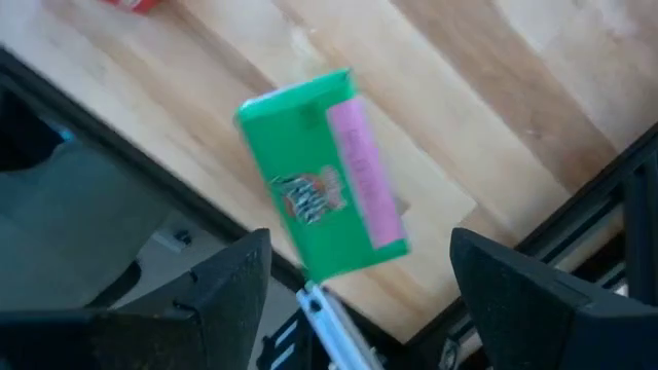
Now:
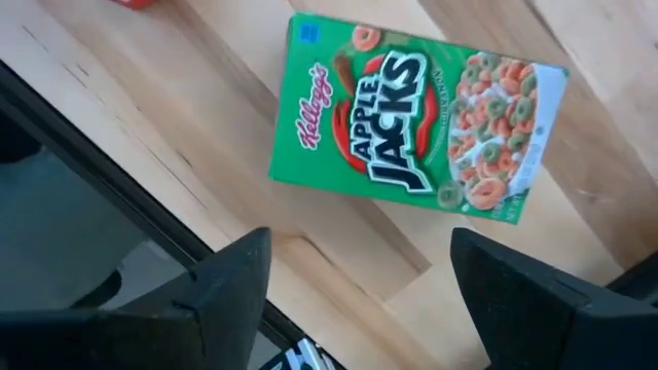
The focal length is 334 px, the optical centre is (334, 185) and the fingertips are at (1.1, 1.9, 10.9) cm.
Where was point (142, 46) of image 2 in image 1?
[149, 45]
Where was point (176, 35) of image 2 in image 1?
[178, 33]
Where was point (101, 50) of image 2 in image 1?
[114, 53]
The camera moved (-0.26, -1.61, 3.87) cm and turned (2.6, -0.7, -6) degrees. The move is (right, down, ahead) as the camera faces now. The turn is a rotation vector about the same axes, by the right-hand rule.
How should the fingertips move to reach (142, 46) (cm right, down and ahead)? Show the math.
Same point in image 1: (149, 45)
Lens distortion: small
With the camera's turn undone = (149, 45) rotated by (-2.6, 0.7, 6) degrees = (172, 46)
Shift in x = 172 − 142 = 30 px
Pixels from centre = 172 − 334 = -162 px
Depth = (focal length × move right − pixels from centre × move ahead) ÷ shift = (334 × (-0.26) − (-162) × 3.87) ÷ 30 = (-86.84 − (-626.94)) ÷ 30 = 540.1 ÷ 30 = 18.0 cm
Right of the camera ≈ -10.5 cm
Down from the camera ≈ -7.6 cm
From the fingertips = (right, down, depth) − fingertips = (-10.5, -7.6, 18.0) − (1.1, 1.9, 10.9) = (-11.6, -9.5, 7.1) cm
Would closing now pinch that exact spot? no
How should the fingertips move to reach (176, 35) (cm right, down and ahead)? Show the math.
Same point in image 1: (178, 33)
Lens distortion: small
With the camera's turn undone = (178, 33) rotated by (-2.6, 0.7, 6) degrees = (202, 37)
Shift in x = 202 − 176 = 26 px
Pixels from centre = 202 − 334 = -132 px
Depth = (focal length × move right − pixels from centre × move ahead) ÷ shift = (334 × (-0.26) − (-132) × 3.87) ÷ 26 = (-86.84 − (-510.84)) ÷ 26 = 424 ÷ 26 = 16.3 cm
Right of the camera = (x − centre x) × depth ÷ focal length = (176 − 334) × 16.3 ÷ 334 = -7.7 cm
Down from the camera = (y − centre y) × depth ÷ focal length = (35 − 185) × 16.3 ÷ 334 = -7.3 cm
From the fingertips = (right, down, depth) − fingertips = (-7.7, -7.3, 16.3) − (1.1, 1.9, 10.9) = (-8.8, -9.2, 5.4) cm
Would closing now pinch that exact spot? no
